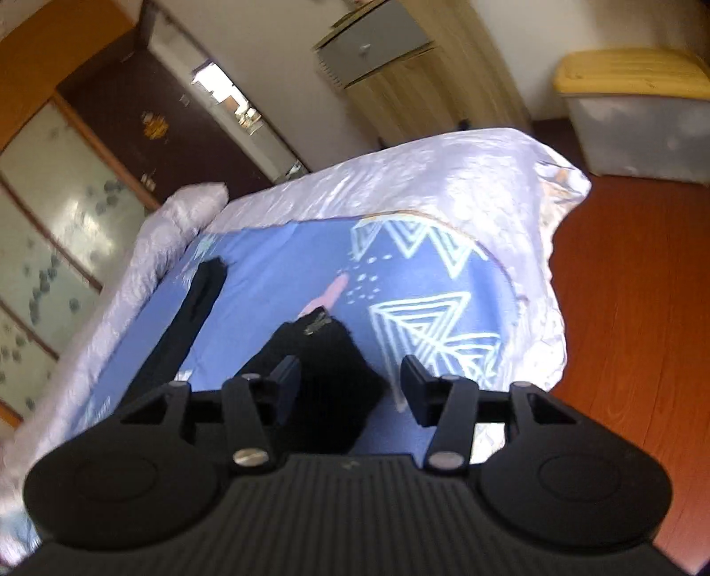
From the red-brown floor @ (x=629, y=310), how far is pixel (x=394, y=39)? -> 41.4 in
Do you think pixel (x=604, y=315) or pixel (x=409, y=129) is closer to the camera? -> Pixel (x=604, y=315)
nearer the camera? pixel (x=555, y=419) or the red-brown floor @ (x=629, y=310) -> Pixel (x=555, y=419)
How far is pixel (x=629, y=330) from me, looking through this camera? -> 22.7 in
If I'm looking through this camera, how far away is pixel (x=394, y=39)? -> 33.4 in
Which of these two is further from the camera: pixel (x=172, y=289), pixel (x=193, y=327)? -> Pixel (x=172, y=289)
